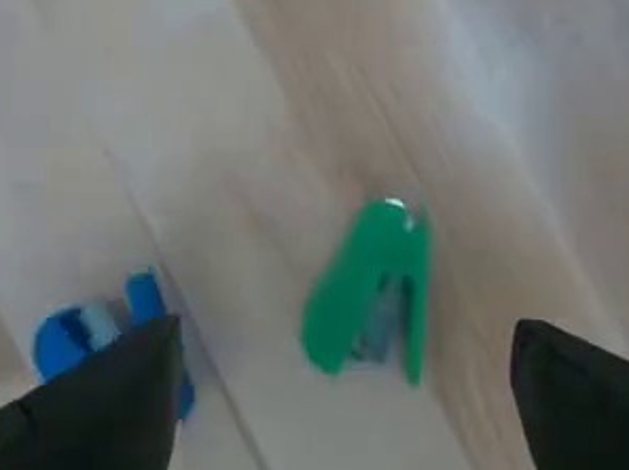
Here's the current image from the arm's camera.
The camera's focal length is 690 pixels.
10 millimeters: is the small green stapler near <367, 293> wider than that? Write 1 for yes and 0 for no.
1
